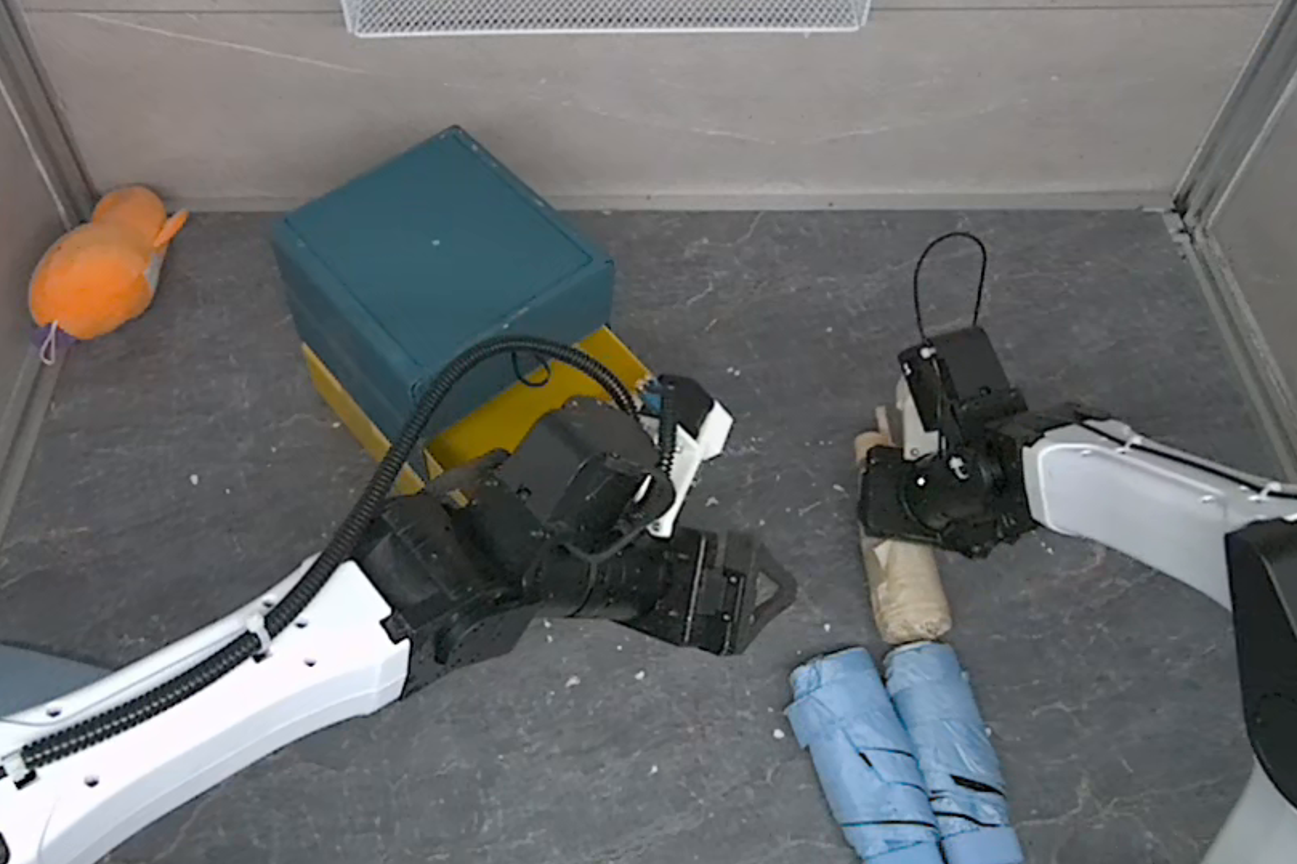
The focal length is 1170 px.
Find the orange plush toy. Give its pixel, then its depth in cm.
(92, 282), 107.6 cm
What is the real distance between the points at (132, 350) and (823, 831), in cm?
74.5
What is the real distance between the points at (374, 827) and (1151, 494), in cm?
57.5
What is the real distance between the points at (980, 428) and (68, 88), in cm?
92.2
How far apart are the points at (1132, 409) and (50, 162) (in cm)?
108.1
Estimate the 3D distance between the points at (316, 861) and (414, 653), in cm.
40.0
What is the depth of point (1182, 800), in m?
0.849
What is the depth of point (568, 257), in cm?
89.1
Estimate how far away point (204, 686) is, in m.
0.473
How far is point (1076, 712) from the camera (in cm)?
89.3
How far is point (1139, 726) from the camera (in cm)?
88.4
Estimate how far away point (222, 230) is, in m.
1.214
